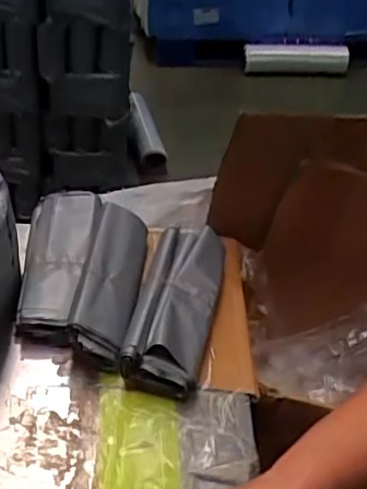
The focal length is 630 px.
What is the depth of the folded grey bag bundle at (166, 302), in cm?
63.7
